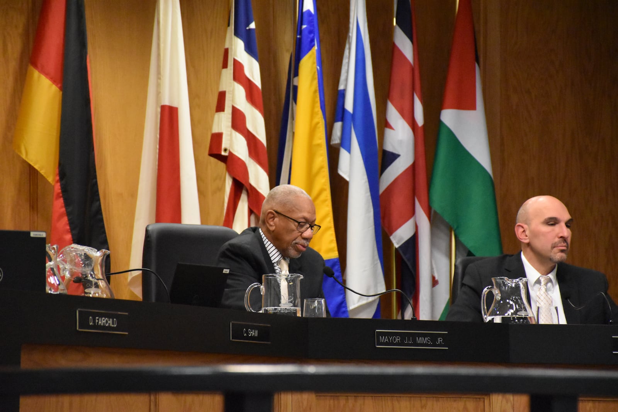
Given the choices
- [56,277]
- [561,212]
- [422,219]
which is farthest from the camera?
[422,219]

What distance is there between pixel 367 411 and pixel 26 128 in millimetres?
3186

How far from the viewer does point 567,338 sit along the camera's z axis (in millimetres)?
4609

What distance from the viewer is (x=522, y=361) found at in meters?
4.55

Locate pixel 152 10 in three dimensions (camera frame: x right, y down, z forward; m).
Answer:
(-0.87, -1.09, 8.15)

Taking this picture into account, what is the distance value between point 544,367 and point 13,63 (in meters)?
3.78

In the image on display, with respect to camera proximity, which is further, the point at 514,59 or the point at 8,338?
the point at 514,59

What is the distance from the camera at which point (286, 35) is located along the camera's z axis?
870 centimetres

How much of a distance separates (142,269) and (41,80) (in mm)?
2817

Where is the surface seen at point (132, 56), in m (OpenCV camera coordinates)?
(-0.96, -0.82, 7.99)

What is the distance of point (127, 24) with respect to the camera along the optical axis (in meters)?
8.00

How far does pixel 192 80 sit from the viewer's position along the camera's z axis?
8.25 meters

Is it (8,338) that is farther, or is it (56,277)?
(56,277)

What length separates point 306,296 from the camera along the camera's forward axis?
6.34 m

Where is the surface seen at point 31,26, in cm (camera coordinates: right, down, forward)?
(-141, -92, 743)

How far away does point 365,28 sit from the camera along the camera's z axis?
8.40 metres

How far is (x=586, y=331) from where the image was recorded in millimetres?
4642

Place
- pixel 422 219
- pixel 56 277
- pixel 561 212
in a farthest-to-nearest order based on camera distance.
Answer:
pixel 422 219 → pixel 561 212 → pixel 56 277

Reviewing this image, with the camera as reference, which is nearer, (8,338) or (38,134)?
(8,338)

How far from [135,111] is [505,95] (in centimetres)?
241

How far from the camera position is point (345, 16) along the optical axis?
8981 mm

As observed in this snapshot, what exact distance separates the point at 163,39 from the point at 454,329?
361 centimetres

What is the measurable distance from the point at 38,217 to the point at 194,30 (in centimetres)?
157
